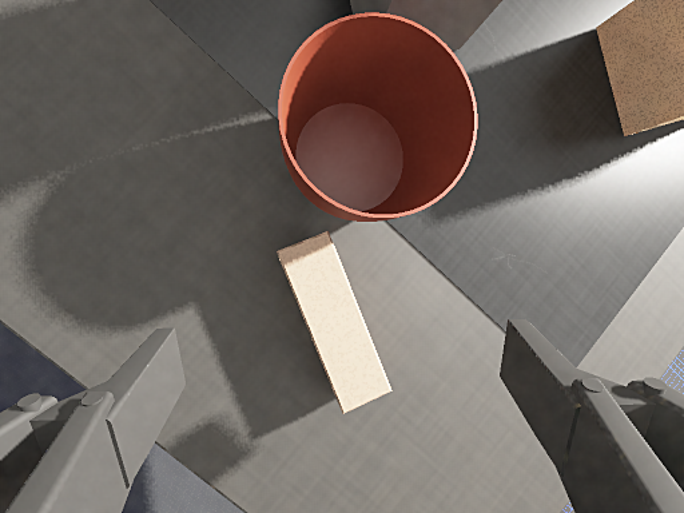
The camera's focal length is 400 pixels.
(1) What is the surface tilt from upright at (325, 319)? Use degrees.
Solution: 90
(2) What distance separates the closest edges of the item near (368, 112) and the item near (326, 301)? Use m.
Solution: 0.007
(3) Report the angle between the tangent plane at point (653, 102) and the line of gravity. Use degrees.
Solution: 0
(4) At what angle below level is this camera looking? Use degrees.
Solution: 81
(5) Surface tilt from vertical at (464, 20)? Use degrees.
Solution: 0
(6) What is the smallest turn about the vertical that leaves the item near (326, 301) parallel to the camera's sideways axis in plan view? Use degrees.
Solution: 68
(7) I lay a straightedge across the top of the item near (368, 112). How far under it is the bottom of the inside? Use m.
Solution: 0.055
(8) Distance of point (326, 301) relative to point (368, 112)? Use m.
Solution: 0.089
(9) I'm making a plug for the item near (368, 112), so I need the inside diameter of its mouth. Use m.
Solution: 0.064
